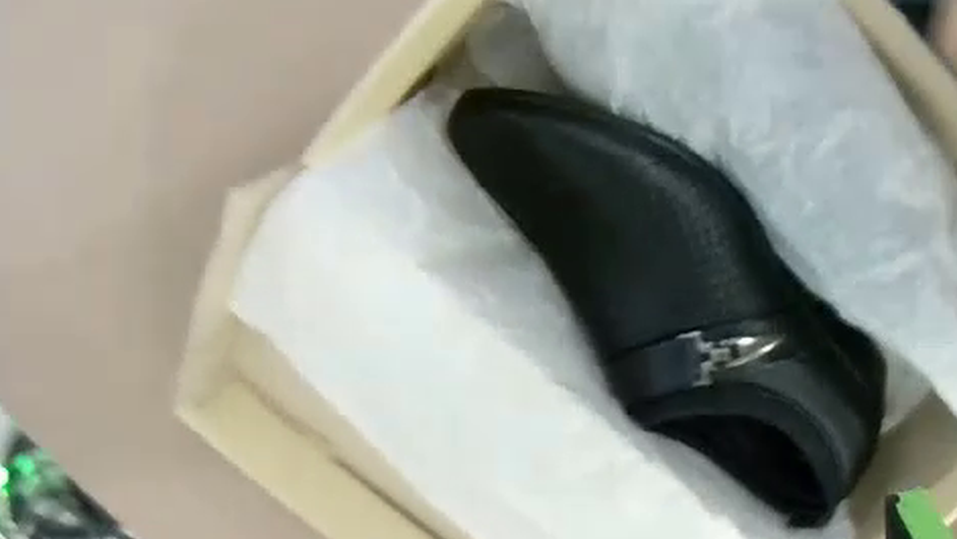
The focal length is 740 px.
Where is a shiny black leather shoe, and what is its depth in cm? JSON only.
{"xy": [665, 300], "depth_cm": 32.8}
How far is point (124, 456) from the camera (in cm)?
47.3
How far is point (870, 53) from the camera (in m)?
0.284
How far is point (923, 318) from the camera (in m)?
0.320
